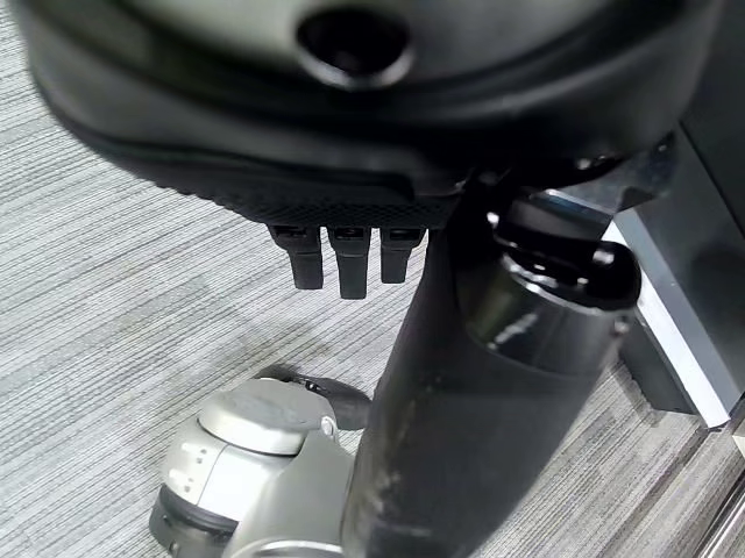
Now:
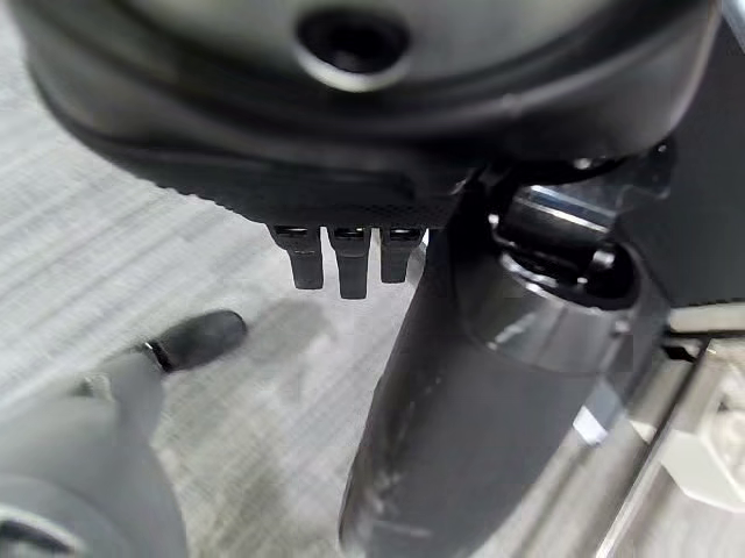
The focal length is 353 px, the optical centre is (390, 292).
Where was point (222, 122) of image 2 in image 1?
on the gripper
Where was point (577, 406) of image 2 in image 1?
on the gripper
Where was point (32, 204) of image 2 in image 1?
hidden
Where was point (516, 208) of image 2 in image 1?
on the gripper
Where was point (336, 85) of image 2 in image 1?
moved
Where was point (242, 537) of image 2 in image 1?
hidden
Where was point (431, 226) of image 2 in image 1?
on the gripper
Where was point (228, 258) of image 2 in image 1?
hidden
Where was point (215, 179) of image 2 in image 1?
on the gripper
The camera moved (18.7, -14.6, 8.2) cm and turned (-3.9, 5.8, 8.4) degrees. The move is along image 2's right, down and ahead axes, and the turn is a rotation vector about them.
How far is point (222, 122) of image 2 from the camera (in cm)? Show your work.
Match in image 1: it moves with the camera, so can't triangulate
Depth ≈ 5.4 cm
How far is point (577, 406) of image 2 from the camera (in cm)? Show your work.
Match in image 1: it moves with the camera, so can't triangulate
Depth ≈ 8.2 cm
